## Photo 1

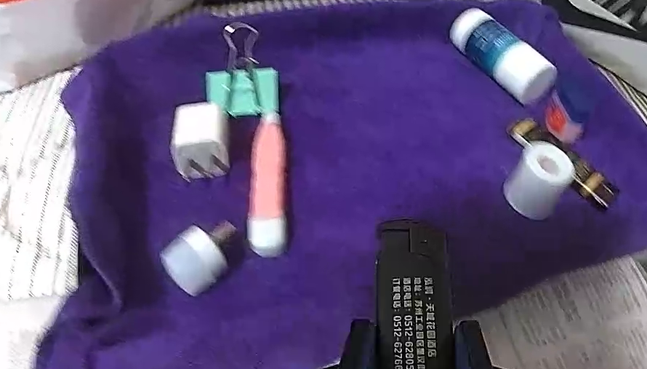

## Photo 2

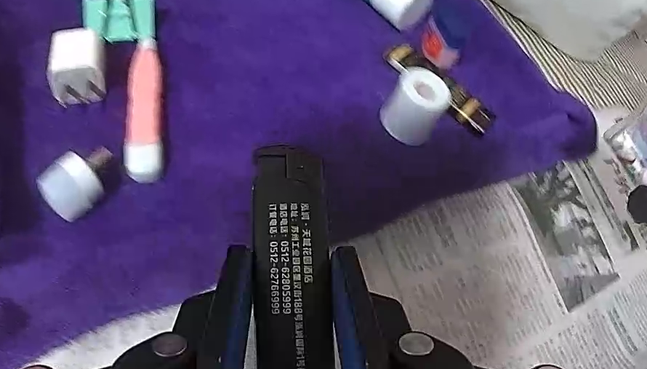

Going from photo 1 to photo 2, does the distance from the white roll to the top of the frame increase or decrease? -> Decrease
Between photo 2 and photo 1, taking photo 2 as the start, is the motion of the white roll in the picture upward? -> No
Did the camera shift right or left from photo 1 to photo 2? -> Right
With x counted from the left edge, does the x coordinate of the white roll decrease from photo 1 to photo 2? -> Yes
